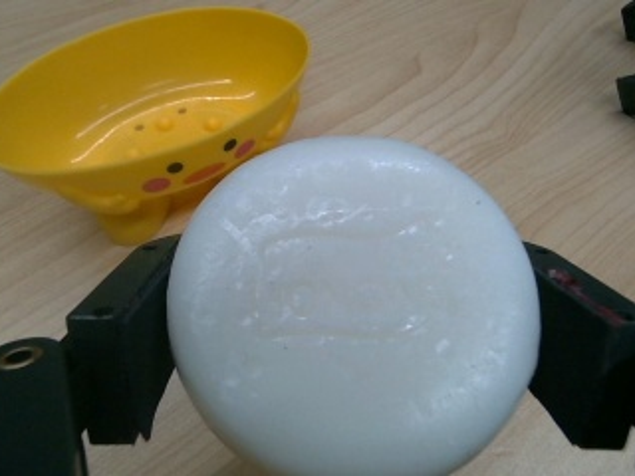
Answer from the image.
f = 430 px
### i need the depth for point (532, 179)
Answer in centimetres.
22

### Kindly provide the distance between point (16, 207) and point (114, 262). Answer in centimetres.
6

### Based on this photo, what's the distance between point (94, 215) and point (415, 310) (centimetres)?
17

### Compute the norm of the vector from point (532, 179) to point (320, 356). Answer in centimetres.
20

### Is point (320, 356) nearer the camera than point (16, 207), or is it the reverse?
point (320, 356)

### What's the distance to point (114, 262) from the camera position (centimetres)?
18

